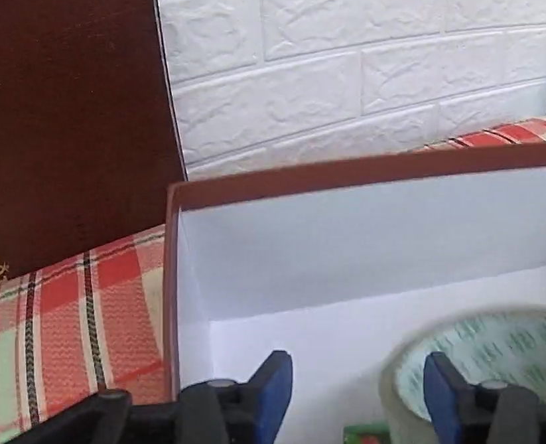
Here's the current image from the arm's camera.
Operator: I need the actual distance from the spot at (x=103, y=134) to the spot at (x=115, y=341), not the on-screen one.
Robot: 138 millimeters
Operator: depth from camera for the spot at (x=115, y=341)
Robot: 279 millimeters
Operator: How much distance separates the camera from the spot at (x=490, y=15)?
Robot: 425 millimeters
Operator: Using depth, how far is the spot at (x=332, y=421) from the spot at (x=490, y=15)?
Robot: 404 millimeters
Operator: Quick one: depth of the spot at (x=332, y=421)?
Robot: 229 millimeters
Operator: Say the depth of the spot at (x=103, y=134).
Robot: 324 millimeters
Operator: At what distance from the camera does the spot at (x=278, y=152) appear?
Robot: 419 millimeters
